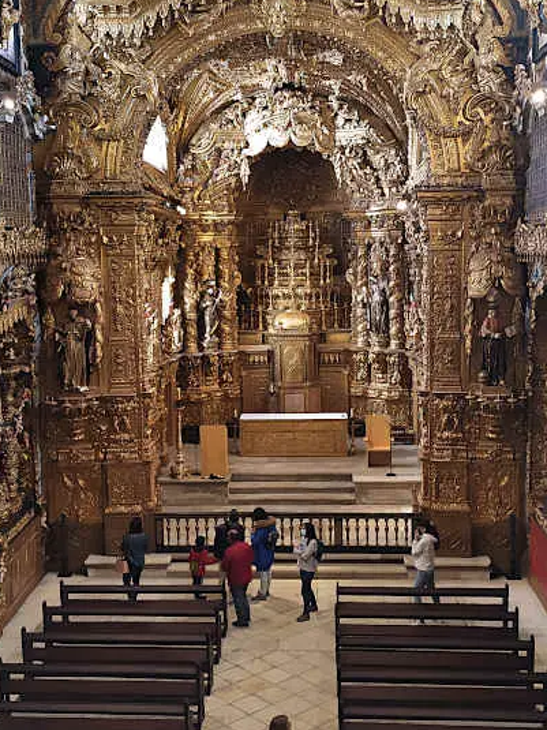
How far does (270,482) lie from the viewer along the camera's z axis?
758 inches

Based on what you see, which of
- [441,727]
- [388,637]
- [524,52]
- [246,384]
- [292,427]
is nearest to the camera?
[441,727]

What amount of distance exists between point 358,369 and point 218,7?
1091cm

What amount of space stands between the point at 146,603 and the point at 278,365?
12.1 meters

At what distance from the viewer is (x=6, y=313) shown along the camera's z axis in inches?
524

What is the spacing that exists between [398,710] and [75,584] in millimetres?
6881

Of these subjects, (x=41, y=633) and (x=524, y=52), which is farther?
(x=524, y=52)

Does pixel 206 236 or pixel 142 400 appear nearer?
pixel 142 400

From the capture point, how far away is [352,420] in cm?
2345

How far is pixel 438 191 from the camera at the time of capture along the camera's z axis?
49.9 ft

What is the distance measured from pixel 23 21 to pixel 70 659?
32.7ft

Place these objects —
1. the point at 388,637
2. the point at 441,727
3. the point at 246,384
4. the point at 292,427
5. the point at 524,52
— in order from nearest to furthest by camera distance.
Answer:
the point at 441,727
the point at 388,637
the point at 524,52
the point at 292,427
the point at 246,384

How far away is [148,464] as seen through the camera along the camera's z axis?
1643 cm

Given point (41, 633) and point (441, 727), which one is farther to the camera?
point (41, 633)

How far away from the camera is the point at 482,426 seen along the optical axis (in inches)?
608

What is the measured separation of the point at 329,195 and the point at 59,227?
10824 millimetres

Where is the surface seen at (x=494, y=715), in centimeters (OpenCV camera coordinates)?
(220, 348, 922)

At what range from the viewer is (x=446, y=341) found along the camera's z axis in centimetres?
1557

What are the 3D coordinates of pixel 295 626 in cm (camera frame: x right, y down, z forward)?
(32, 380, 1339)

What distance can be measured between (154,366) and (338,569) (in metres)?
5.23

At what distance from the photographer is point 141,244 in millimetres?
16108

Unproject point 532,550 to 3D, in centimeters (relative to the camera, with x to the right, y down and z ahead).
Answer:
(420, 299, 1485)

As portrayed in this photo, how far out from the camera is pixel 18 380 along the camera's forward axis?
14.5 m
